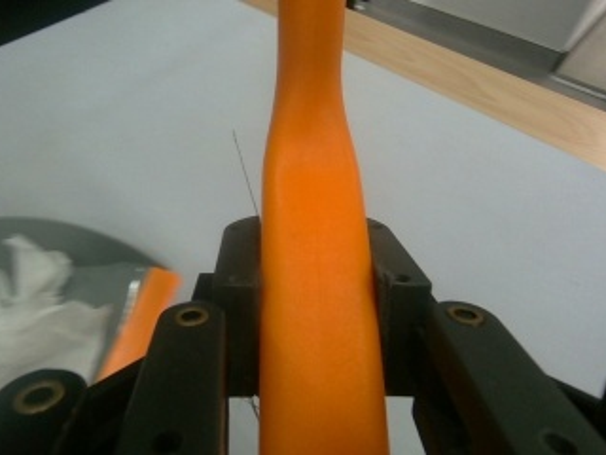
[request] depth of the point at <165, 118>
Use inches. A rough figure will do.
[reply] 12 in
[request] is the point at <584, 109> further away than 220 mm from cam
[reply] Yes
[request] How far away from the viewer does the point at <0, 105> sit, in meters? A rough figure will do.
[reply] 0.30 m
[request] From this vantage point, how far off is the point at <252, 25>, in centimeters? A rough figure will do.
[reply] 38 cm
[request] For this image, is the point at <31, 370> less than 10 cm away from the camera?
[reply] No
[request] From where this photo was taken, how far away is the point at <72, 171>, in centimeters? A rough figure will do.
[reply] 27 cm
